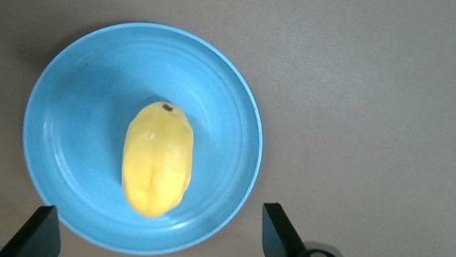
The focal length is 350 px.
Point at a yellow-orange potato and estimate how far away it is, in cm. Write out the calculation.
Position in the image: (156, 159)
Edges: (153, 216), (162, 102)
Size in pixels = √((162 − 153)² + (216 − 102)²) = 114 px
True size ≈ 8.7 cm
Distance = focal length × true size / size in pixels = 350 × 8.7 / 114 = 26.7 cm
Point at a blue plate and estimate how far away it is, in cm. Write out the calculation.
Position in the image: (75, 126)
Edges: (22, 138), (262, 138)
Size in pixels = 262 − 22 = 240 px
True size ≈ 19.7 cm
Distance = focal length × true size / size in pixels = 350 × 19.7 / 240 = 28.7 cm
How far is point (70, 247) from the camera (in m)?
0.318
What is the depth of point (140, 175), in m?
0.244
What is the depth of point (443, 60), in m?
0.288
